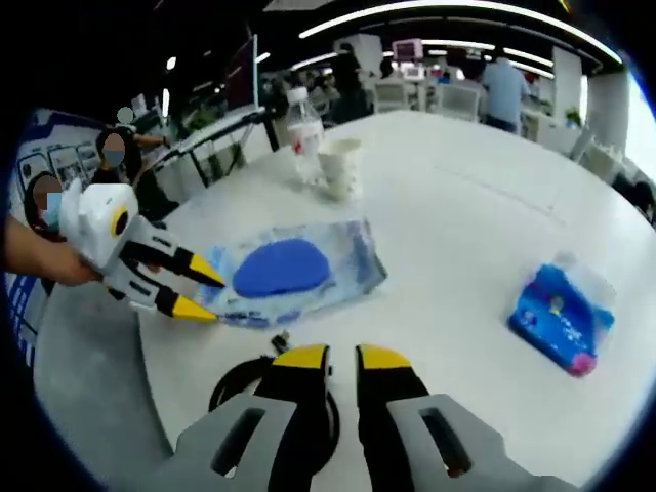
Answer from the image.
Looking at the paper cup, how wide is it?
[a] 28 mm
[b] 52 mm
b
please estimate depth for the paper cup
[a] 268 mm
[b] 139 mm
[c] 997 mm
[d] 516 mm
a
